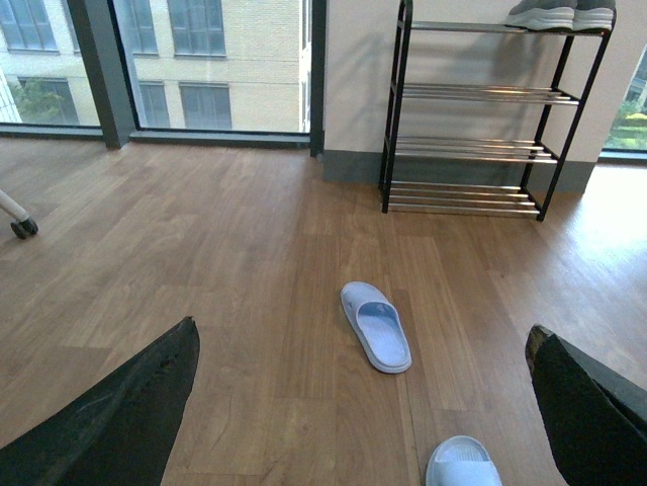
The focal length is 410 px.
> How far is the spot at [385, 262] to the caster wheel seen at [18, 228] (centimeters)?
103 centimeters
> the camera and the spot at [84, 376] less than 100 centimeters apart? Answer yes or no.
Yes
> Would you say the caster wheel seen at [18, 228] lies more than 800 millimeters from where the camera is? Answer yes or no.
Yes
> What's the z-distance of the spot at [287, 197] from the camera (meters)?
1.36 meters
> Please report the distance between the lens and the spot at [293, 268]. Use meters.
0.99 meters
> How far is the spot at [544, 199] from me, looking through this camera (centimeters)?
136 centimeters
